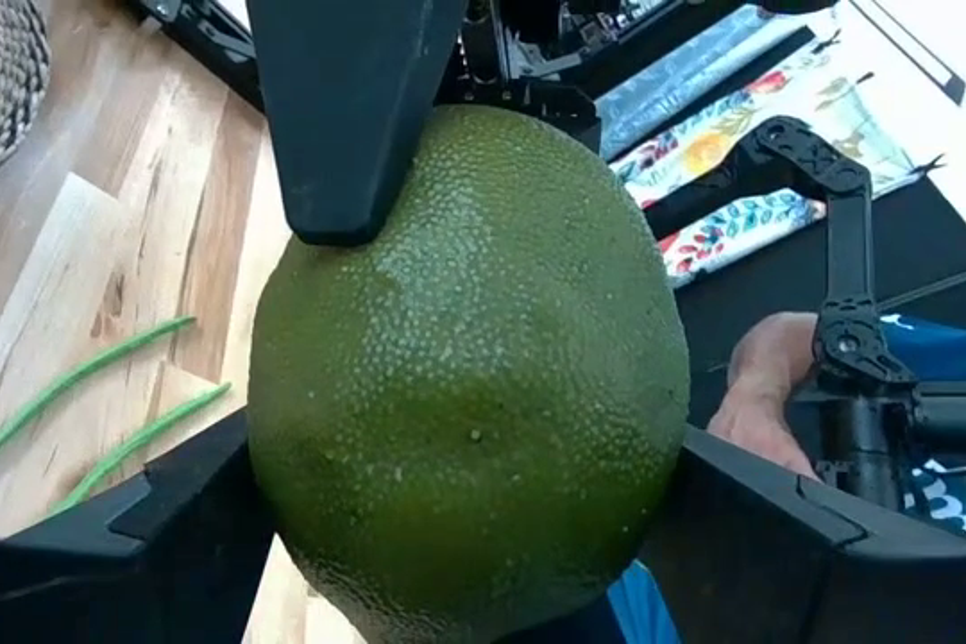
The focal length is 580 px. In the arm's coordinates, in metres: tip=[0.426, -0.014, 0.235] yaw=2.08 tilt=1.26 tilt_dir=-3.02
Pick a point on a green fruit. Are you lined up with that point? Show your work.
Green fruit: at (469, 376)
Where the gripper would land if lowered vertically: (461, 427)
Offset right in the picture ≈ -0.031 m
Offset up in the picture ≈ -0.016 m, ignoring height (the point only appears above the landing spot because of the viewpoint)
Picture right, in the arm's axes = (cos(yaw), sin(yaw)) = (cos(2.08), sin(2.08)) = (-0.487, 0.873)
Picture up, in the arm's axes = (-sin(yaw), cos(yaw)) = (-0.873, -0.487)
Move = offset right × picture right + offset up × picture up = -0.031 × (-0.487, 0.873) + (-0.016) × (-0.873, -0.487) = (0.029, -0.019) m
Goal = tip + move = (0.426, -0.014) + (0.029, -0.019) = (0.455, -0.033) m
Length of the move = √(0.029² + (-0.019)²) = 0.035 m
Lined up (within 0.02 m)? 0.035 ≥ 0.02, so no
